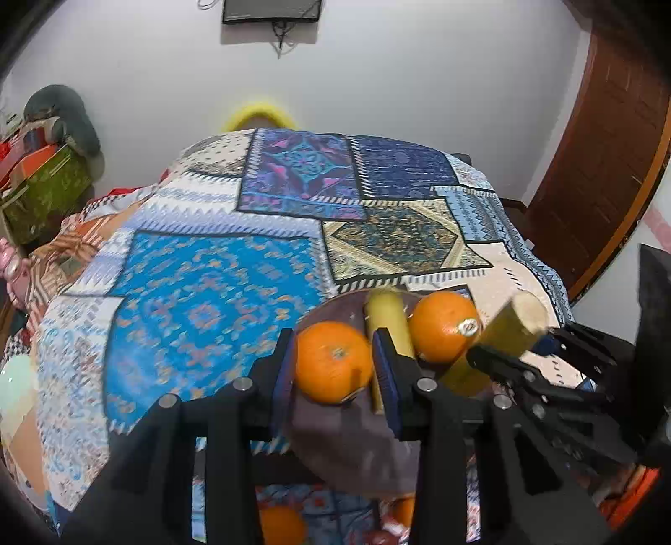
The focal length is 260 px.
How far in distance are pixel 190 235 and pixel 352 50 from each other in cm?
111.6

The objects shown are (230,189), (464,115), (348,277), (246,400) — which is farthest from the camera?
(464,115)

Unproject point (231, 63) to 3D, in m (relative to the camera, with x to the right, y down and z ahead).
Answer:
(-0.454, -0.893, 0.775)

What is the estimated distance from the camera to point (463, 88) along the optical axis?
1.03 m

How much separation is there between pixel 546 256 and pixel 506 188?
2.063 feet

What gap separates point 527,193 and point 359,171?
2.08m

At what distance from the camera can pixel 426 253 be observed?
364 millimetres

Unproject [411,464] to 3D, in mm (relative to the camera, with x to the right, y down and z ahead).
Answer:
(60, 157, 157)

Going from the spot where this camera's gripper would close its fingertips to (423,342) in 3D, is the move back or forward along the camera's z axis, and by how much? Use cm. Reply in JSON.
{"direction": "forward", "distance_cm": 7.1}

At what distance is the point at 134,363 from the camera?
0.534 ft

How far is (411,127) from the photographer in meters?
1.20

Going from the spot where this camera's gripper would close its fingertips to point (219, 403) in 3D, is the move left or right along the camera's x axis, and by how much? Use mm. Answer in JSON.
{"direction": "left", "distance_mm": 36}

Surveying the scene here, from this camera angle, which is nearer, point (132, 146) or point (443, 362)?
point (443, 362)

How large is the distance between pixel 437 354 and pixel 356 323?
3.10 inches

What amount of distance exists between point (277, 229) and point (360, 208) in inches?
5.78

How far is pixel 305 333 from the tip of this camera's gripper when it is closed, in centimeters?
6.1

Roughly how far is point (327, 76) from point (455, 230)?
990mm

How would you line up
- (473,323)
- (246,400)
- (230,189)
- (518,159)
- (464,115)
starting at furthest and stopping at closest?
(518,159) > (464,115) > (230,189) > (473,323) > (246,400)

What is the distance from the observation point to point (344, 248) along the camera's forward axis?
344mm

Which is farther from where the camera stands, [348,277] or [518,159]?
[518,159]

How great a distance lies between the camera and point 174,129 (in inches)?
36.00

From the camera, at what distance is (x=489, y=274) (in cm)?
32.4

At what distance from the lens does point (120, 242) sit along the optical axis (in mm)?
249

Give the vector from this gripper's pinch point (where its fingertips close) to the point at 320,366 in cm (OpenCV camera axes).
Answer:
(-1.1, 3.1, 3.7)

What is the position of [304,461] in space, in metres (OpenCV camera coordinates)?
(-0.023, 0.136, 0.145)

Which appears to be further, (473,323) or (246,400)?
(473,323)

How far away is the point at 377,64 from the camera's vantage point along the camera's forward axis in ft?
2.99
